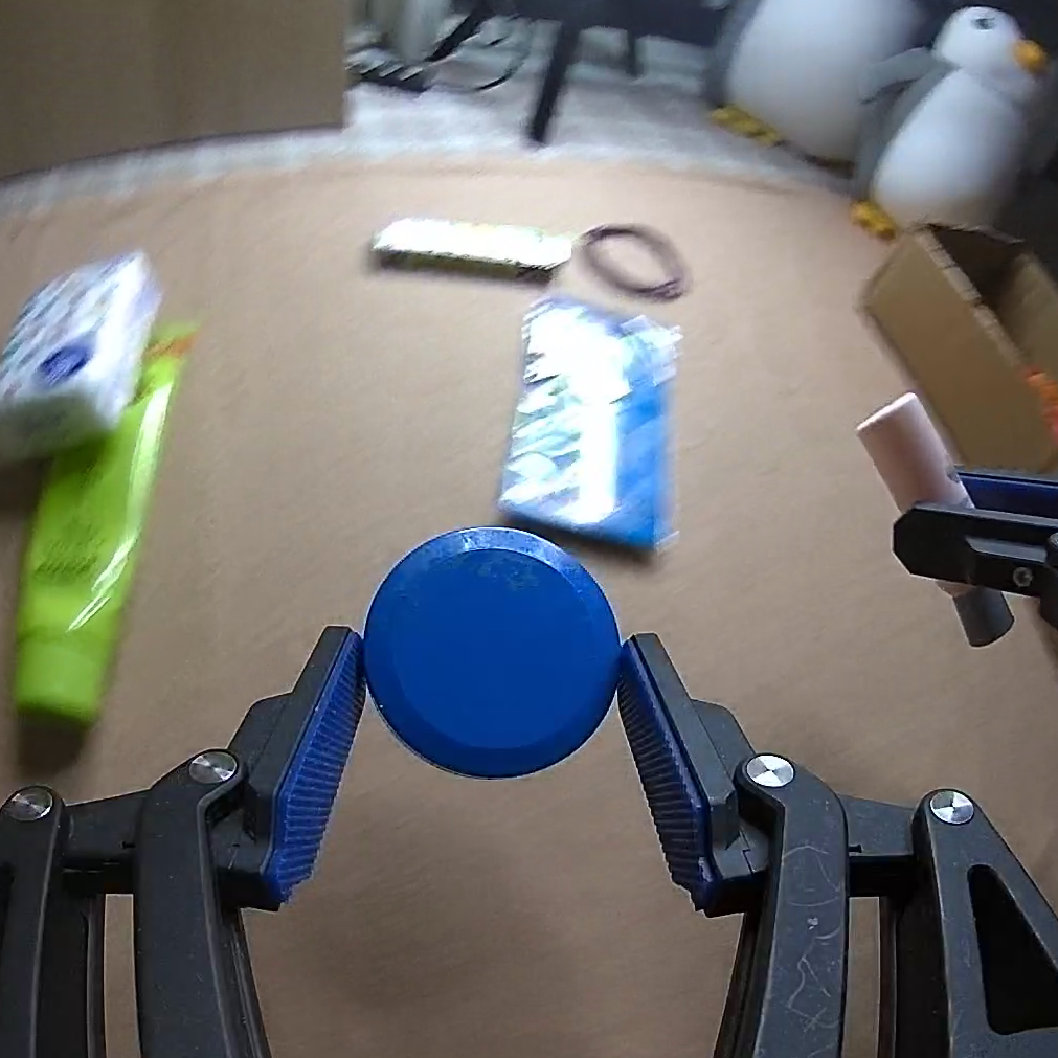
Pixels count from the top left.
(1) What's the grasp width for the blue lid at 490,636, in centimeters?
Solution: That'd be about 4.8 cm.
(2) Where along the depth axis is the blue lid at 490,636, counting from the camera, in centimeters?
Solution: About 11.6 cm.
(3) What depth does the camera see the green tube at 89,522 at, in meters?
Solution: Somewhere near 0.177 m.
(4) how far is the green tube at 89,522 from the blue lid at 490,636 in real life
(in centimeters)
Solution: Straight line: 14.2 cm.
